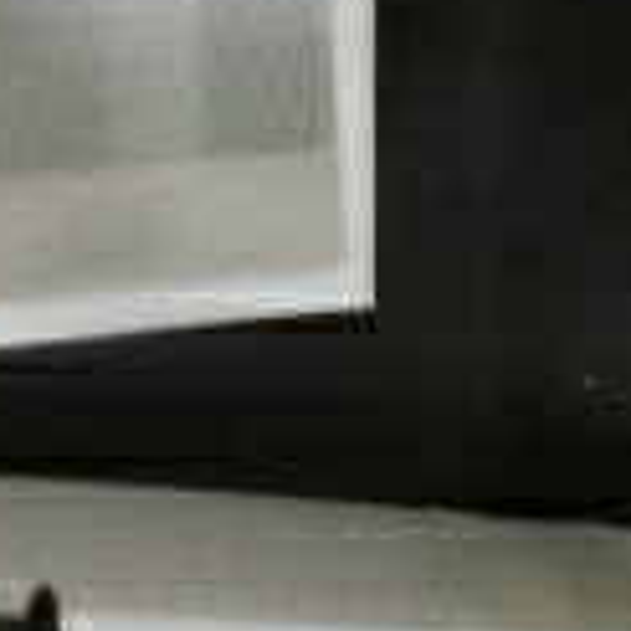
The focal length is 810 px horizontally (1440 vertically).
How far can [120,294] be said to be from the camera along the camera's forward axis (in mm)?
160

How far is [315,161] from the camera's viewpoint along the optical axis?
0.635 feet

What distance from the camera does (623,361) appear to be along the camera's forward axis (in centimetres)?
21.7

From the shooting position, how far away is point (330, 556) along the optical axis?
20.9 centimetres

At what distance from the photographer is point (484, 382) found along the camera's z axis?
0.707 feet

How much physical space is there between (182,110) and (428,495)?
8.9cm

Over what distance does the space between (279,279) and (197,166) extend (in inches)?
1.57

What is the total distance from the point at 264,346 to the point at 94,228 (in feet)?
0.161

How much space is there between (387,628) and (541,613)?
4.1 centimetres

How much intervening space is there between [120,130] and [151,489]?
56mm

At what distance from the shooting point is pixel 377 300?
0.680 feet

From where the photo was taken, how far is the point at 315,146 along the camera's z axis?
0.195m

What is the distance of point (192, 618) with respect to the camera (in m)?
0.194

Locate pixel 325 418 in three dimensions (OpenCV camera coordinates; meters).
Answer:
(0.003, 0.015, 0.214)

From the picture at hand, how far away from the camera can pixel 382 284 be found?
0.206 metres

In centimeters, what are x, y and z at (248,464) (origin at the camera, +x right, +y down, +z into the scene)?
(-1.8, 2.2, 21.6)

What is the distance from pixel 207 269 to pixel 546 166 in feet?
0.294

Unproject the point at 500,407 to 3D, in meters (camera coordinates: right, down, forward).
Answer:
(0.050, 0.014, 0.218)
